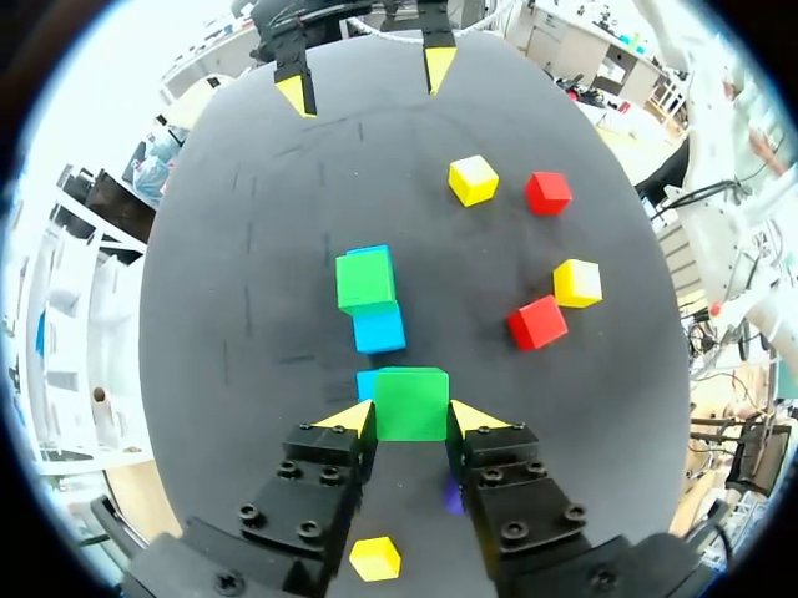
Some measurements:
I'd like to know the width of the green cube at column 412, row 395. Around 2.9 centimetres across.
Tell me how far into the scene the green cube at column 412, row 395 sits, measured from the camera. 10.1 centimetres.
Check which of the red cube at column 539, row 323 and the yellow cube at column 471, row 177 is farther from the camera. It's the yellow cube.
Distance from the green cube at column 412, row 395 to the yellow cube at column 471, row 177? Best guess: 17.3 centimetres.
